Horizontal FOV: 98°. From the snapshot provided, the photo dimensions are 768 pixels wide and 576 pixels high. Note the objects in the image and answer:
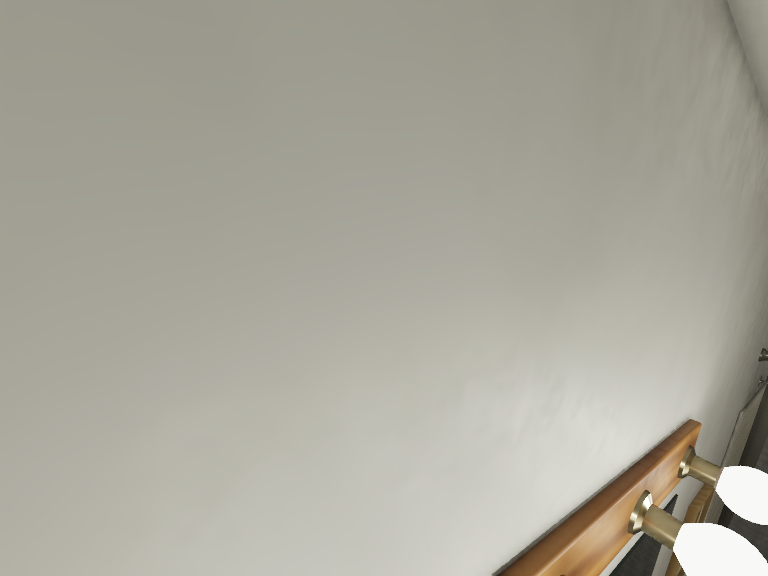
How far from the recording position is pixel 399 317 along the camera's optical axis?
0.561 feet

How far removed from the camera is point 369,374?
16.8 cm

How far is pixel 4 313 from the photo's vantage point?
0.291ft

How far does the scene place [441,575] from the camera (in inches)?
9.97

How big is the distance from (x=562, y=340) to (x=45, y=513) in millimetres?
317

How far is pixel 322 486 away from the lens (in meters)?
0.166

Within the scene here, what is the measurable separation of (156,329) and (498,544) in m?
0.340

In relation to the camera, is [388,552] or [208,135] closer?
[208,135]

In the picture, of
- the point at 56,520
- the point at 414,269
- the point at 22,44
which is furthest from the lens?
the point at 414,269

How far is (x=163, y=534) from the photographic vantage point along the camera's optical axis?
12.6 centimetres

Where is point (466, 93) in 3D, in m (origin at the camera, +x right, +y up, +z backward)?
(0.041, 0.096, -0.165)

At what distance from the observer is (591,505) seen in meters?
0.418

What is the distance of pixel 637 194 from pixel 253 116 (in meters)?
0.345

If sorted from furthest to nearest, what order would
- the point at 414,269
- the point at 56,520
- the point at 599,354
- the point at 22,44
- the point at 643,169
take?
1. the point at 599,354
2. the point at 643,169
3. the point at 414,269
4. the point at 56,520
5. the point at 22,44

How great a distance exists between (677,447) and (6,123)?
34.58 inches

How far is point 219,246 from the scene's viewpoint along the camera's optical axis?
115mm

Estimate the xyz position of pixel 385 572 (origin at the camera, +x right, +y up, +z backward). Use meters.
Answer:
(0.001, -0.181, -0.211)

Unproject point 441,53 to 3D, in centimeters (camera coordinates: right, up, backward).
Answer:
(2.6, 10.6, -15.1)

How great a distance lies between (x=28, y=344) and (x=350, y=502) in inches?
6.11

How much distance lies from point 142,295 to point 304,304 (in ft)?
0.180

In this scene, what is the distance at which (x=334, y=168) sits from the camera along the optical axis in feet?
0.437

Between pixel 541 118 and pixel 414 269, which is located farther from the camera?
pixel 541 118

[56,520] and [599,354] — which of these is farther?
[599,354]
